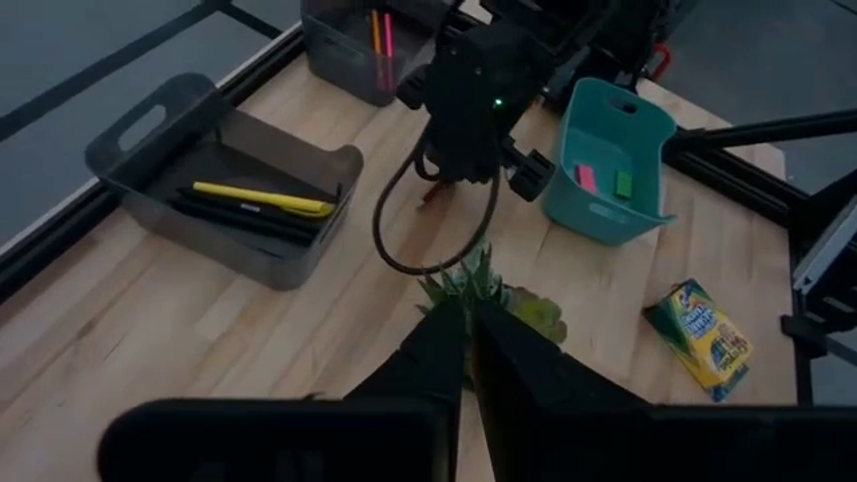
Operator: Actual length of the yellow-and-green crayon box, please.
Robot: 4.4 in
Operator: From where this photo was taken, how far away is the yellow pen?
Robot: 17.3 in
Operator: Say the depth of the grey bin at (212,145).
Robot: 18.2 in
